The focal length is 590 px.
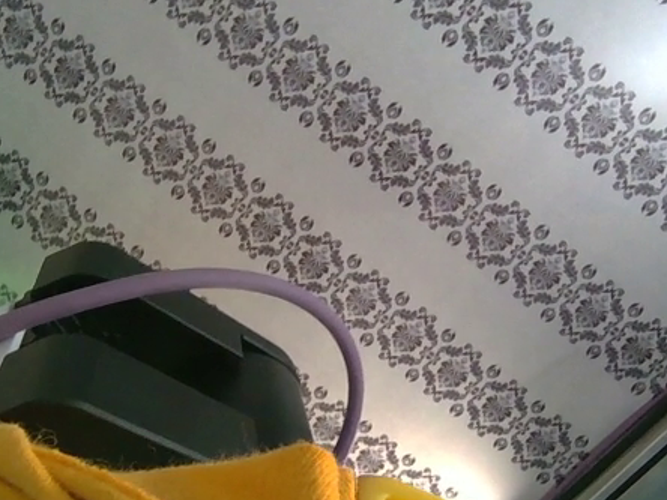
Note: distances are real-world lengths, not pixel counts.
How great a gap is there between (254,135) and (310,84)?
0.071 meters

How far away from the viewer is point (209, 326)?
23.3cm

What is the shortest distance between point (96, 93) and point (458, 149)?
0.349 metres

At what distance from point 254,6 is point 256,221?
0.194 metres

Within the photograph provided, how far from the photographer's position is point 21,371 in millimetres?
169

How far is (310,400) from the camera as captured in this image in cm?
61.9

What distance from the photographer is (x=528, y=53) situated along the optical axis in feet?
1.713

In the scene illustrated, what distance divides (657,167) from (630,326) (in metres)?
0.152

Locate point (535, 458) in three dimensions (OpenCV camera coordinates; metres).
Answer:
(0.212, 0.218, 0.598)

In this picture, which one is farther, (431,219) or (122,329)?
(431,219)

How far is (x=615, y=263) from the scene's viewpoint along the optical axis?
54.8 cm

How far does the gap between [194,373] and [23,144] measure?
47.8cm

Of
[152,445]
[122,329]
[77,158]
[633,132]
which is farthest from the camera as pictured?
[77,158]

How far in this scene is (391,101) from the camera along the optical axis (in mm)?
546

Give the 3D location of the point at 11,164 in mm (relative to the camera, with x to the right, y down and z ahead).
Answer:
(-326, -86, 610)

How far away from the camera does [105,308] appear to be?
21.1cm

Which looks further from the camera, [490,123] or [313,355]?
[313,355]

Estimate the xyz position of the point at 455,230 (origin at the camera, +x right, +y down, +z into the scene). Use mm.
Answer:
(117, -18, 563)

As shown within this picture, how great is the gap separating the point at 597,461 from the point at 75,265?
1.795ft

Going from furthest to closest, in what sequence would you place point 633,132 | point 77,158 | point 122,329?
point 77,158, point 633,132, point 122,329

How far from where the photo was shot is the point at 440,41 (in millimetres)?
530

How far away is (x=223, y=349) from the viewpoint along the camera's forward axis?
0.756 feet
